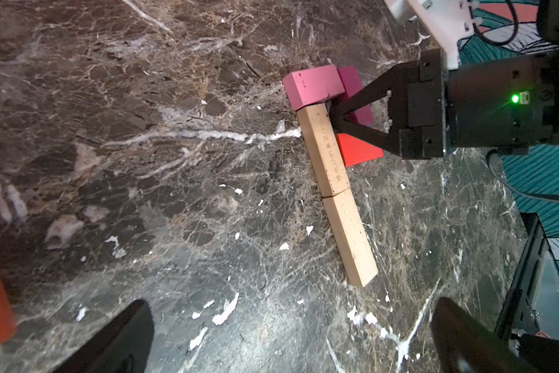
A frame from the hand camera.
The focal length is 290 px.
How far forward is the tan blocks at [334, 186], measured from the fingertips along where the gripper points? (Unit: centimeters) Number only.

14.5

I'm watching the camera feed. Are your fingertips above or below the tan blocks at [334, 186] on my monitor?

below

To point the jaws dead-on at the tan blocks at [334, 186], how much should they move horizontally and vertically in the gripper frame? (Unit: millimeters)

right: 39, down: 49

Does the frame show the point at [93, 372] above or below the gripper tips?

below

